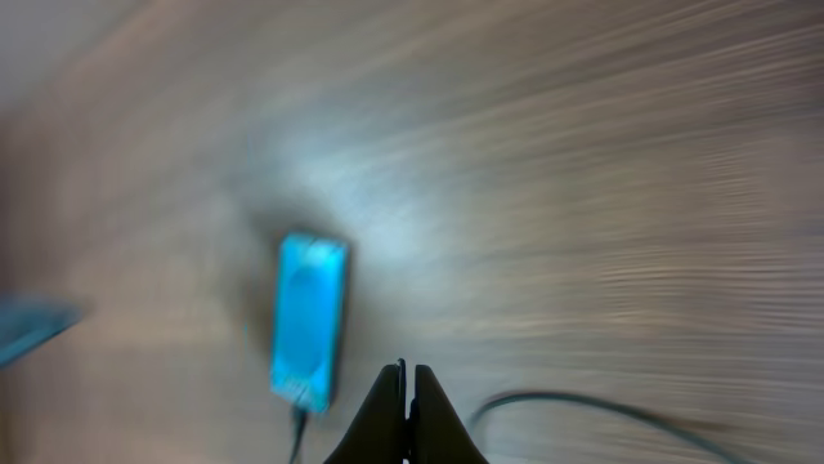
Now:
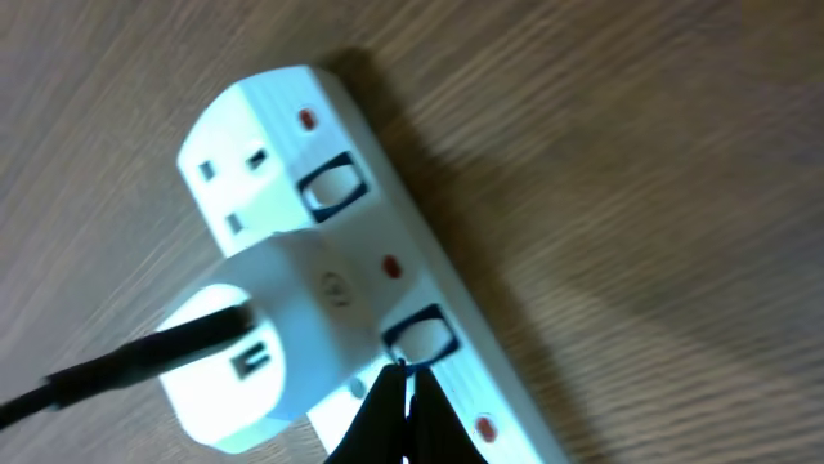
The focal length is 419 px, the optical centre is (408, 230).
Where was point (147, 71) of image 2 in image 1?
out of view
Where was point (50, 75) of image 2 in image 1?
out of view
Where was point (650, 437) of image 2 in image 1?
out of view
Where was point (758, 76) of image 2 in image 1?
out of view
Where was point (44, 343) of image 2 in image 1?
[448, 75]
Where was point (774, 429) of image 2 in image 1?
out of view
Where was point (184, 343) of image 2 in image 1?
moved
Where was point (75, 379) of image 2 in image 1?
on the gripper
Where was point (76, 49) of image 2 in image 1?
out of view
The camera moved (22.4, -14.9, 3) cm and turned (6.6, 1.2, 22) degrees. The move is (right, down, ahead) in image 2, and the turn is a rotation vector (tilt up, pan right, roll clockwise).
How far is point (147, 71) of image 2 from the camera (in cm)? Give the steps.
Same point in image 1: out of view, so can't triangulate
Depth by eye ~ 19.5 cm
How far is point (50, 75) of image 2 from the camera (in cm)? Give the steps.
Same point in image 1: out of view, so can't triangulate
Depth by eye ~ 23.0 cm
